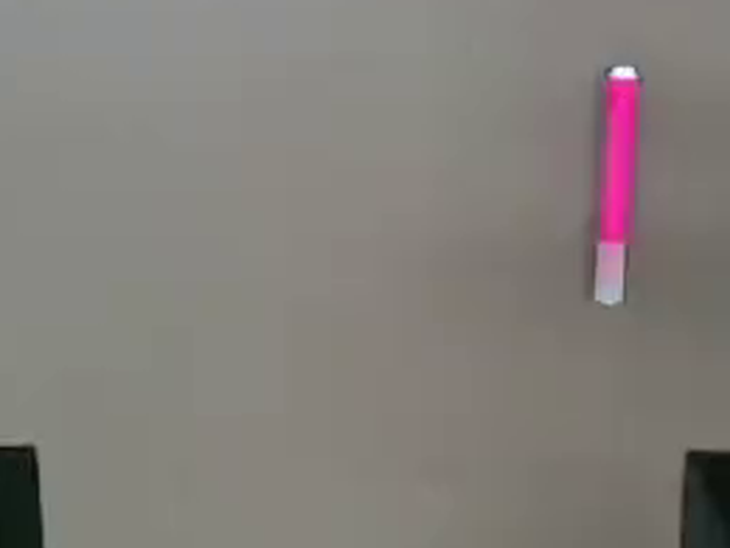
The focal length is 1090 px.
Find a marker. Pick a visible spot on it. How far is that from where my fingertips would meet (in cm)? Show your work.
Where the fingertips would meet: pixel (368, 468), depth ≈ 15.6 cm
Marker: pixel (613, 186), depth ≈ 59.5 cm
Forward = object depth − fingertip depth = 59.5 − 15.6 = 43.9 cm
Right of the fingertips ≈ 11.0 cm
Down from the fingertips ≈ -1.1 cm
Total distance = √(forward² + right² + down²) = √(43.9² + 11.0² + (-1.1)²) = 45.3 cm
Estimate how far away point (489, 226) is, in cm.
61.4
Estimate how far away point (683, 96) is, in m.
0.60
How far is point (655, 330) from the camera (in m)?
0.62
